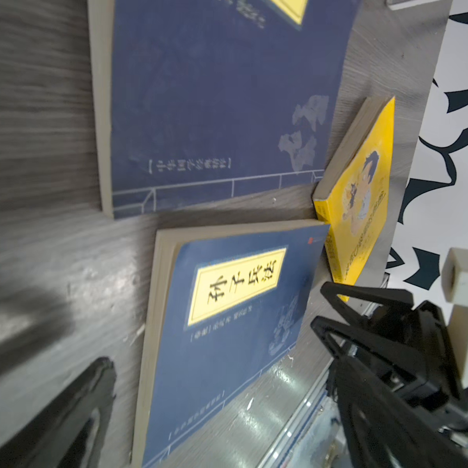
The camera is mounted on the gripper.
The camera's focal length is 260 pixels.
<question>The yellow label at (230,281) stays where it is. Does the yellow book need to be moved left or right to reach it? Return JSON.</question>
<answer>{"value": "left"}</answer>
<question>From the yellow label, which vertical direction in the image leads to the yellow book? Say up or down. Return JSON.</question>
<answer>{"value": "up"}</answer>
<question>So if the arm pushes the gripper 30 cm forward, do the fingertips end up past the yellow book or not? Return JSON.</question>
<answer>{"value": true}</answer>
